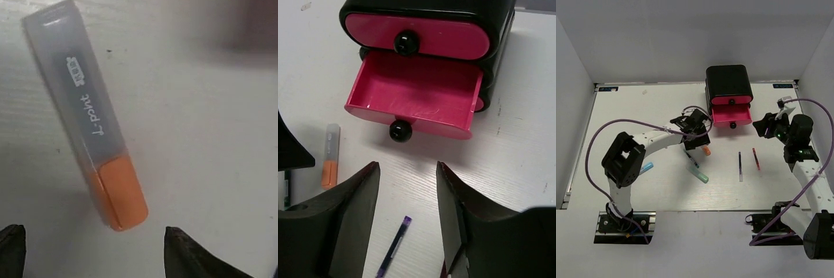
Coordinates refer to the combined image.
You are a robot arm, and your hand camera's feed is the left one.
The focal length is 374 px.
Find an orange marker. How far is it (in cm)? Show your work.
Location: (90, 164)
Edge pixels: (46, 8), (125, 230)
Span in the image = √((125 − 46)² + (230 − 8)²) = 236 px
Actual span ≈ 11.4 cm
Depth = focal length × actual span / span in the image = 374 × 11.4 / 236 = 18.1 cm
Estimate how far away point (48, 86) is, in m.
0.174
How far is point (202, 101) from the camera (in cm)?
20.4
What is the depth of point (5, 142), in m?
0.177
